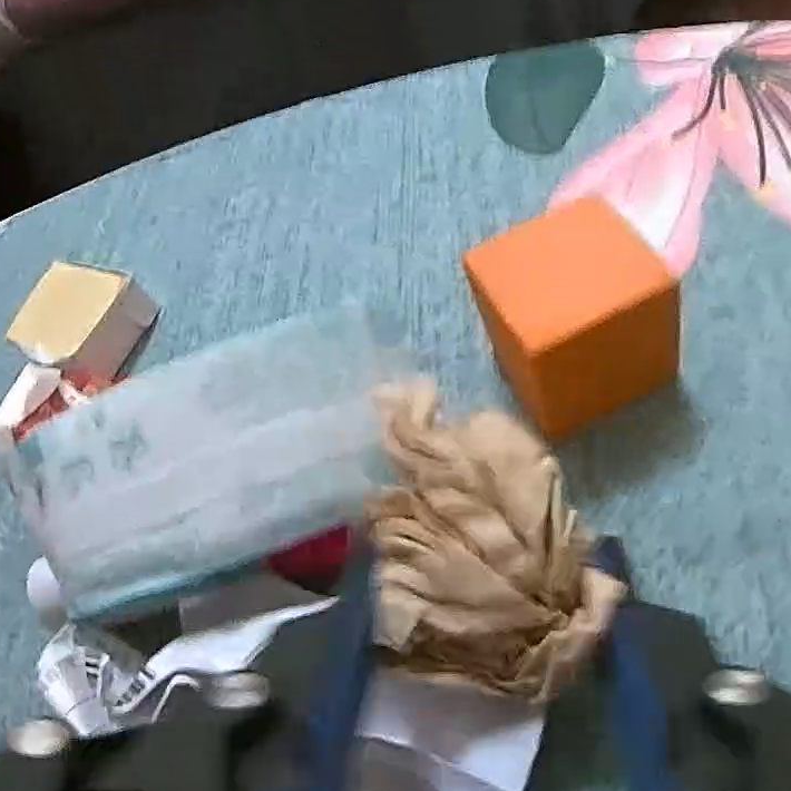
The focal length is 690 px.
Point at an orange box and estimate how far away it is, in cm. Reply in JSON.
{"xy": [577, 302], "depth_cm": 13.3}
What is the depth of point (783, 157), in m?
0.193
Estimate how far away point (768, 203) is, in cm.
18.3
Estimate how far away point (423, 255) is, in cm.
19.8
